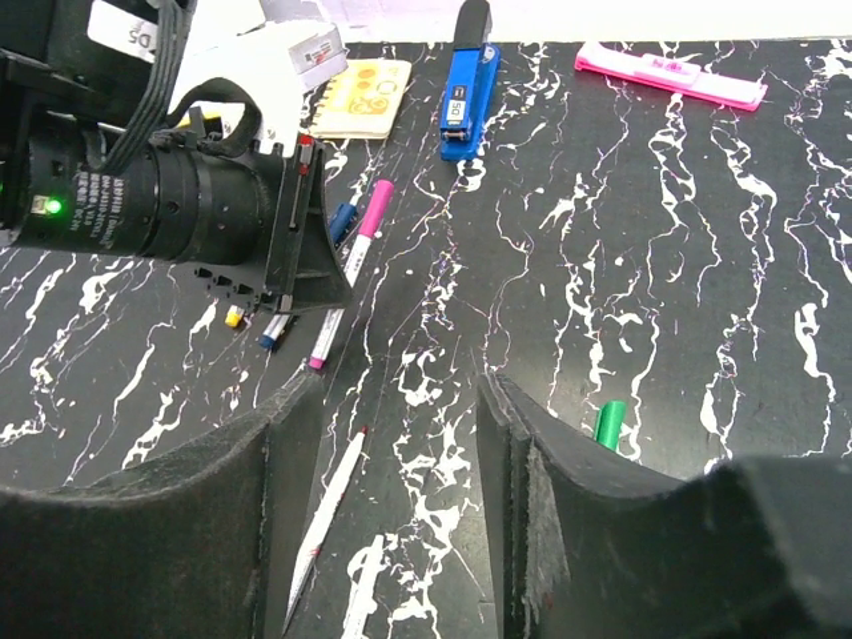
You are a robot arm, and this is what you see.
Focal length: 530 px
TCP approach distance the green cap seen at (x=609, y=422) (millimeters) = 70
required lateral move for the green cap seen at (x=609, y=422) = right
